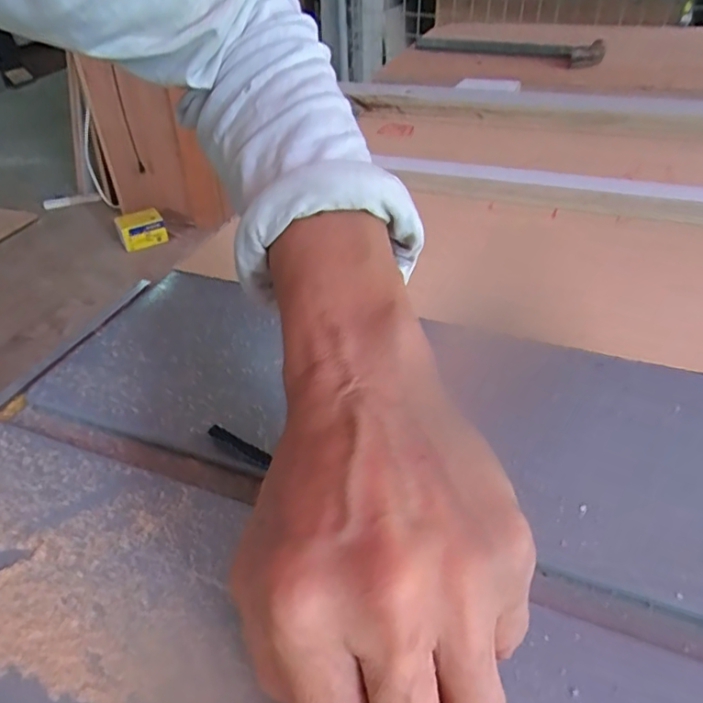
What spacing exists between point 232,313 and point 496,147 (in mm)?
445

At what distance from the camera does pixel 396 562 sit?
0.14 meters

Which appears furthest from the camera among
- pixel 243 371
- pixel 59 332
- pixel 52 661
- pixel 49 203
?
pixel 49 203

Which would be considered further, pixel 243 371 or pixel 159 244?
pixel 159 244

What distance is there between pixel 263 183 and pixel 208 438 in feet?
0.46

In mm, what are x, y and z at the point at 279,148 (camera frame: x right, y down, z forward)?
(-32, -90, 252)

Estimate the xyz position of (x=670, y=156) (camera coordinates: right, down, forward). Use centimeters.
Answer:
(30.7, -18.8, 54.8)

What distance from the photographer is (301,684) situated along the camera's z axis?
14.7cm

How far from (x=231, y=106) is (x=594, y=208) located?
0.33 metres

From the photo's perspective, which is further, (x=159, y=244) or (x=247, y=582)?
(x=159, y=244)

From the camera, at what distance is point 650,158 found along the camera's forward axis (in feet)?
1.79

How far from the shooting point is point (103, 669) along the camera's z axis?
0.22 m

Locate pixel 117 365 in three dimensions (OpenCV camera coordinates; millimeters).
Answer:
(-150, 9, 364)

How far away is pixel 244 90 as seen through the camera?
0.873ft

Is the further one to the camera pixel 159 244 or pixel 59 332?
pixel 159 244

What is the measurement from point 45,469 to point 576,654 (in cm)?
26.6

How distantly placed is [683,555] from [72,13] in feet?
1.14

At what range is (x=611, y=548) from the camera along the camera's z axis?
0.25 m

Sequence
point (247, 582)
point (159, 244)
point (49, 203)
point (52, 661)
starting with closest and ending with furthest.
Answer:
point (247, 582), point (52, 661), point (159, 244), point (49, 203)

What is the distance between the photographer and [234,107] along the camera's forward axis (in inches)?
10.68

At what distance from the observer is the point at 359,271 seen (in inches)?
8.52

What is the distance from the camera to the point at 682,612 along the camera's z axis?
9.01 inches

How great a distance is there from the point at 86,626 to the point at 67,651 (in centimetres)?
1.1
